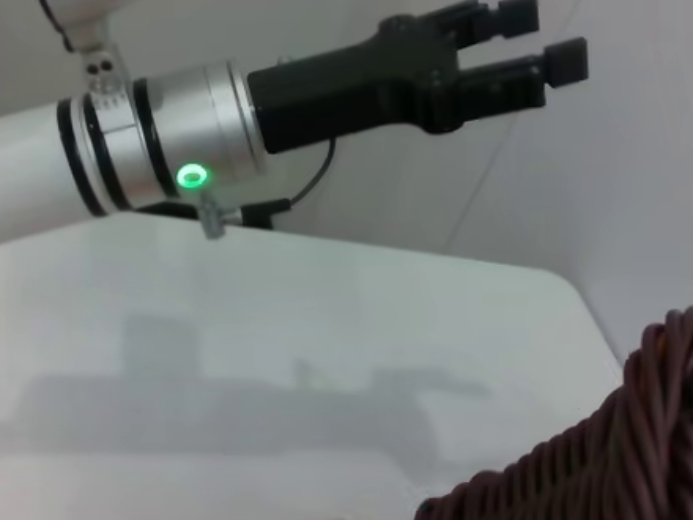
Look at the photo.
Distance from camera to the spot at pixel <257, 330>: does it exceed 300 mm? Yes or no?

yes

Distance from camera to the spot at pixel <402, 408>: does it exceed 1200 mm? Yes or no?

no

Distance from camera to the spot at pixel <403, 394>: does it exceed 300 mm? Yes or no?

yes

